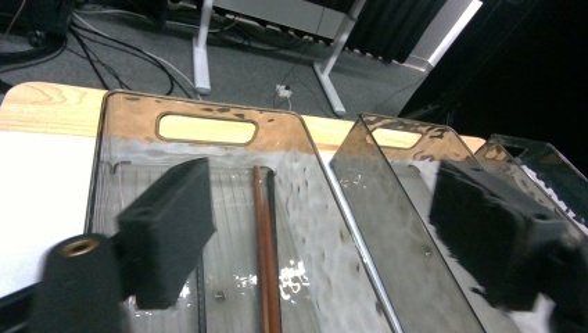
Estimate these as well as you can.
The depth at the spot at pixel (63, 35) is 4.0 ft.
The spot at pixel (137, 81) sits 4.2 ft from the camera.
From the viewpoint of this photo, the spot at pixel (375, 67) is 7.5 ft away.
The distance between the lens and the spot at pixel (271, 226) is 0.9 ft.
In terms of distance to the camera, between the spot at pixel (447, 67) and the spot at pixel (182, 106) the larger belongs to the spot at pixel (447, 67).
